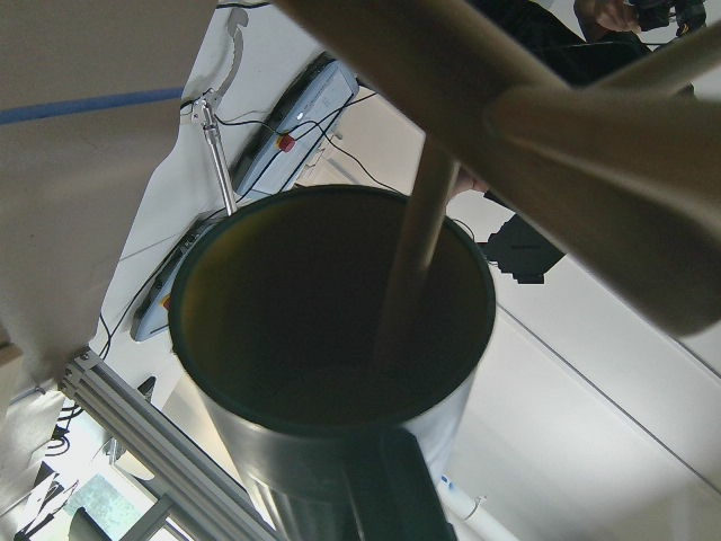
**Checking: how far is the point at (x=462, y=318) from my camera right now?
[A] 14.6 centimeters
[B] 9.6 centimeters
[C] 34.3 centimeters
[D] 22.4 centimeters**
A

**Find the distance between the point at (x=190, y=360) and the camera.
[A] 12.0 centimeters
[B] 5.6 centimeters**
A

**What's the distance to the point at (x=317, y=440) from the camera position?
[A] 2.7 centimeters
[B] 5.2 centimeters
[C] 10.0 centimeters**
C

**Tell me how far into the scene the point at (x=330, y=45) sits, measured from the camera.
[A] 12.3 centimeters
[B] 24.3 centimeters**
A

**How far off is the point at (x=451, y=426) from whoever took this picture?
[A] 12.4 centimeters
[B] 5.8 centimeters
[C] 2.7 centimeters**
A

